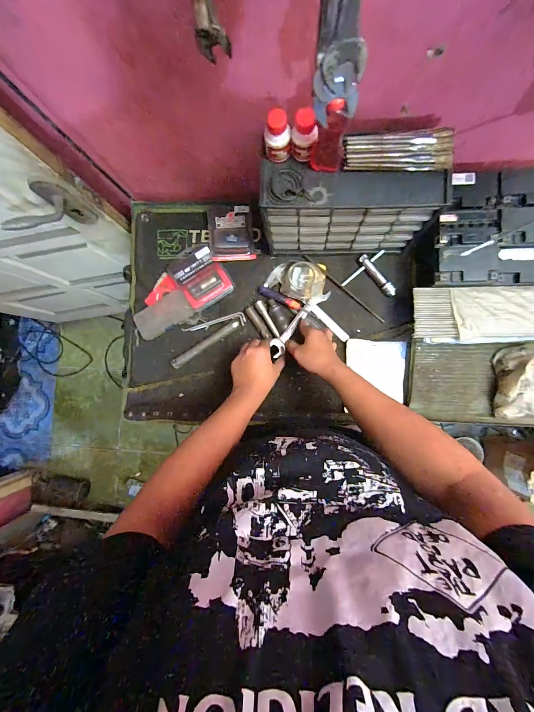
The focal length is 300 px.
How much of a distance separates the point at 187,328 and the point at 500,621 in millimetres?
653

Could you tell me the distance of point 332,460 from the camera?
33.7 centimetres

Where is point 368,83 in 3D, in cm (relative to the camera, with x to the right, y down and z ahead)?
(14.4, -38.5, 42.3)

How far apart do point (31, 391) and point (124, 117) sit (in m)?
1.448

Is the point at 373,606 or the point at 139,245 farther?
the point at 139,245

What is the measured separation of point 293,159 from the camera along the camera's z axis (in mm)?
481

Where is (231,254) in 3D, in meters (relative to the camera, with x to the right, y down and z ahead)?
(-0.081, -0.233, 0.688)

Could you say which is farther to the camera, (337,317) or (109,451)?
(109,451)

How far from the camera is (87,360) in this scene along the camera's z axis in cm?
152.7

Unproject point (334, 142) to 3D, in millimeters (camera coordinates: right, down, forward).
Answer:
(100, -315, 441)

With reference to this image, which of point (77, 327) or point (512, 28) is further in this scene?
point (77, 327)

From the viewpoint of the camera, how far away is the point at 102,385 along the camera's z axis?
145.7 cm

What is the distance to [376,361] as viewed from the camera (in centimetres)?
65.8

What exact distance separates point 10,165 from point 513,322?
92.6 cm

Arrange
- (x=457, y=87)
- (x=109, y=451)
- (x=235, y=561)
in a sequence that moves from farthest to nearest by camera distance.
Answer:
(x=109, y=451) → (x=457, y=87) → (x=235, y=561)

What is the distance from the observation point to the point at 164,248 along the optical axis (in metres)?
0.713

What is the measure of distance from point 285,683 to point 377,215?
0.583 m

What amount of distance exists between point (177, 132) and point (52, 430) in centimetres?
155.3

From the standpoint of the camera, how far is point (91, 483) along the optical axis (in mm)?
1481

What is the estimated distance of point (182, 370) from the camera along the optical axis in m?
0.687

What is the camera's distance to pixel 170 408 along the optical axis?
684mm

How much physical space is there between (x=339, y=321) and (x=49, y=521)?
4.381 feet

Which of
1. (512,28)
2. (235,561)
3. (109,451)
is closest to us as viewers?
(235,561)
